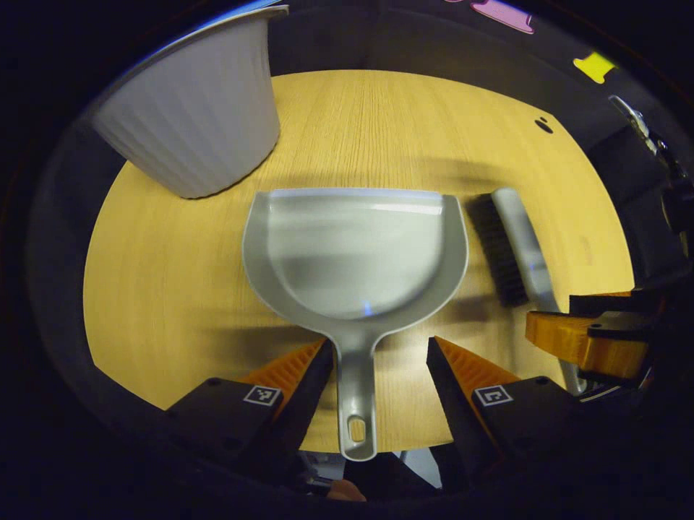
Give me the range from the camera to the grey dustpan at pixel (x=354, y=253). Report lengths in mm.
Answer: About 170 mm
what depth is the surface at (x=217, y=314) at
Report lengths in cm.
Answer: About 17.5 cm
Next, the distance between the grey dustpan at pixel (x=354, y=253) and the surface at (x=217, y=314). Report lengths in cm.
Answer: About 13.4 cm
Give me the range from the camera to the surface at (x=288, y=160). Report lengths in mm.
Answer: About 203 mm
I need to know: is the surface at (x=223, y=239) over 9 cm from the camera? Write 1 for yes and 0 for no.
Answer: 1
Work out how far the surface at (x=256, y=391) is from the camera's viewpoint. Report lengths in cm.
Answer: About 7.4 cm
